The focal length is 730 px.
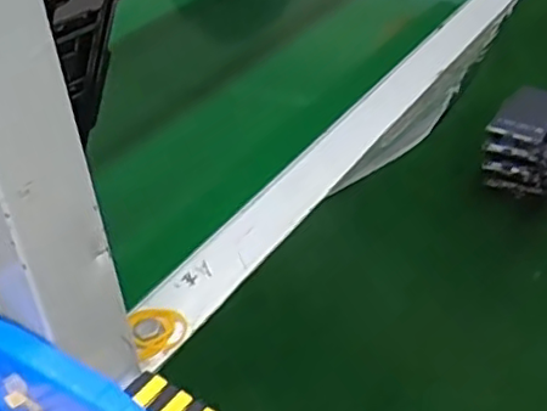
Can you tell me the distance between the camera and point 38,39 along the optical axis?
271 mm

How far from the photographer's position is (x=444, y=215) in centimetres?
45.0

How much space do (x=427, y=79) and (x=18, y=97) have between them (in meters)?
0.405

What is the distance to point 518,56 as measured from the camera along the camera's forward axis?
582mm

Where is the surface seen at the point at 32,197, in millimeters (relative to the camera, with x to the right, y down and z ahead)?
(-93, -3, 291)

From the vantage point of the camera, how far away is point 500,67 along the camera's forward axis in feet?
1.929

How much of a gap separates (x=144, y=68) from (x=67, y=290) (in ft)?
2.877

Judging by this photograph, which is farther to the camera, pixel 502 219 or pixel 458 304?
pixel 502 219

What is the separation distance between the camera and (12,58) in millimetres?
265

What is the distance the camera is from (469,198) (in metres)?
0.460

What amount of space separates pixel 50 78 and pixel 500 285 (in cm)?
26.8

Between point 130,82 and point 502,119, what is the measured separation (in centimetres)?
81.1

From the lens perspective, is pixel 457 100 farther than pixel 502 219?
Yes

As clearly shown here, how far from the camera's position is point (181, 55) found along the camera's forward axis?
1.139 meters

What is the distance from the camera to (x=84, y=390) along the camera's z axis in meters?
0.301

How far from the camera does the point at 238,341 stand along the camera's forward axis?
394mm

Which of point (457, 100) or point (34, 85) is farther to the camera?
point (457, 100)

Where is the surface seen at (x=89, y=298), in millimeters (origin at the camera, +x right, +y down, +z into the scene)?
(-83, 42, 341)

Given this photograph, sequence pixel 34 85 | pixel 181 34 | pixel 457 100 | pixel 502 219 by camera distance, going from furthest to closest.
1. pixel 181 34
2. pixel 457 100
3. pixel 502 219
4. pixel 34 85

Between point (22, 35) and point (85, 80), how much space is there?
15.1 cm

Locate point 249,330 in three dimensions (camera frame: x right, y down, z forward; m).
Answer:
(-0.012, 0.066, 0.400)

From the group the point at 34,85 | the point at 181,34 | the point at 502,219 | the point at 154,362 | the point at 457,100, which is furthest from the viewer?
the point at 181,34

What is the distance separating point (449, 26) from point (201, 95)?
0.556 metres
